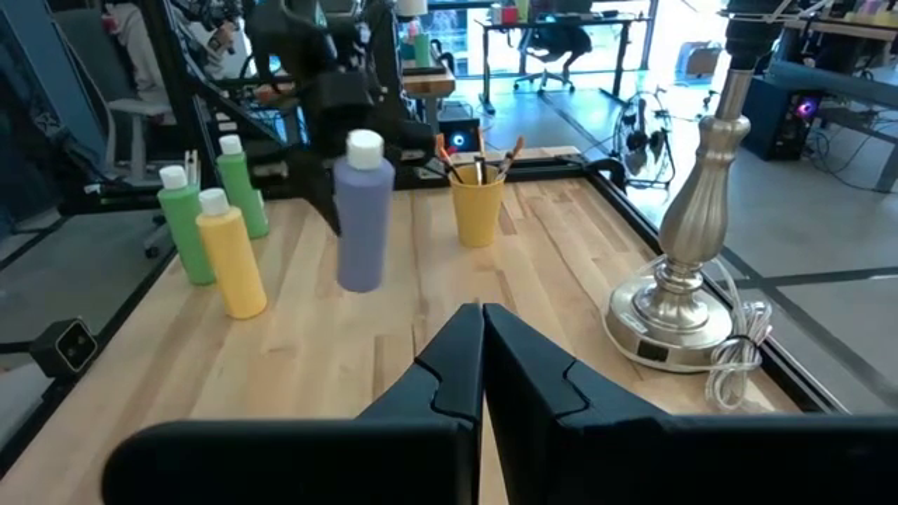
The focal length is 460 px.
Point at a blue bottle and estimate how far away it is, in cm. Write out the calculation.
Pixel: (362, 170)
Edges: (338, 211), (389, 211)
Size in the image = 389 - 338 = 51 px
True size ≈ 4.4 cm
Depth = focal length · true size / size in the image = 460 · 4.4 / 51 = 39.7 cm
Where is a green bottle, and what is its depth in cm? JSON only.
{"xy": [178, 194], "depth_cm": 56.6}
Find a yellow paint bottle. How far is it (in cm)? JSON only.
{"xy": [219, 222], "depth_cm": 49.9}
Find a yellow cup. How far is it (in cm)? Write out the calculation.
Pixel: (474, 198)
Edges: (474, 166), (486, 246)
Size in the image = √((486 - 474)² + (246 - 166)²) = 81 px
True size ≈ 12.1 cm
Depth = focal length · true size / size in the image = 460 · 12.1 / 81 = 68.7 cm
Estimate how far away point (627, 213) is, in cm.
74.8
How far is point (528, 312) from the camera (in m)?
0.560
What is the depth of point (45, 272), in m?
2.226
